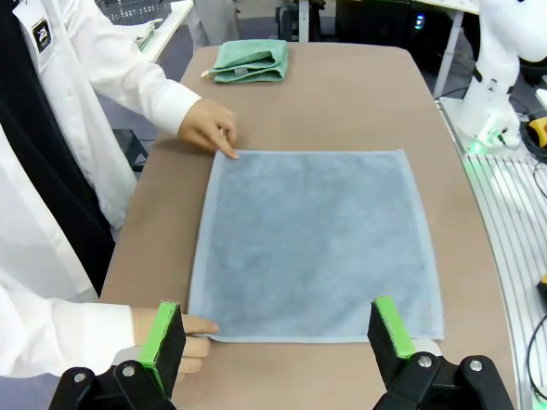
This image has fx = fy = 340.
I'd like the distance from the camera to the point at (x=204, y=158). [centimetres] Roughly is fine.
roughly 60cm
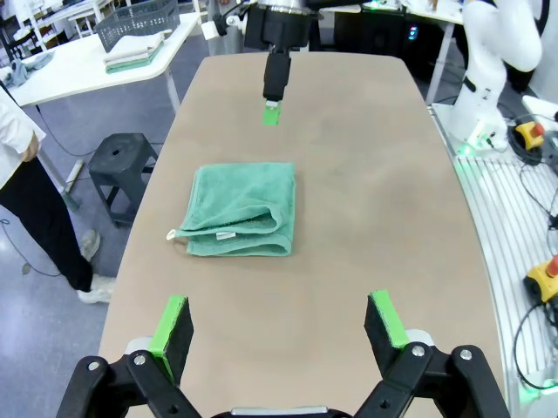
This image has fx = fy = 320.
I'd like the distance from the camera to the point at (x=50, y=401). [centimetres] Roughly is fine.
roughly 105cm
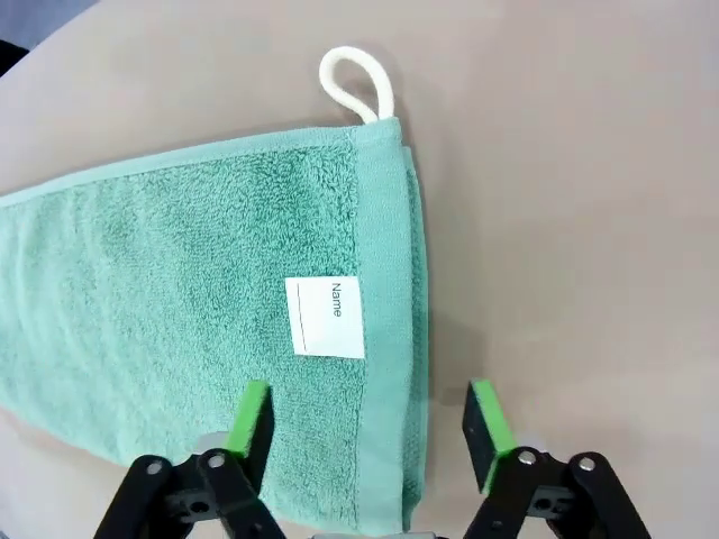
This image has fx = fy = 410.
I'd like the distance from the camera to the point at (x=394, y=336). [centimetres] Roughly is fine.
roughly 14cm
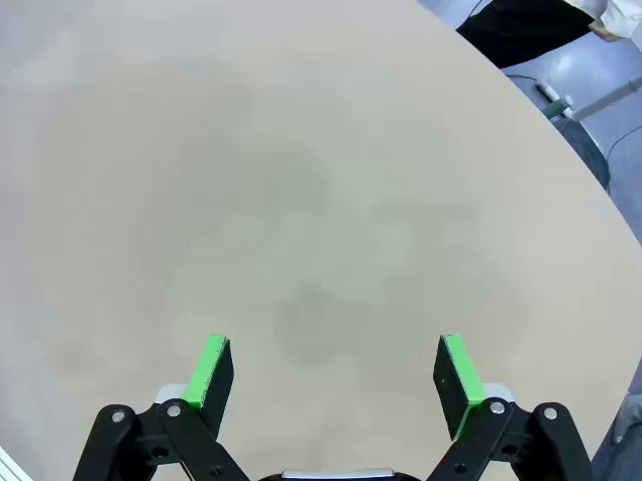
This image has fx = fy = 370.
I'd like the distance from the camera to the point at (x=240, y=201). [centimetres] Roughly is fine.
roughly 26cm
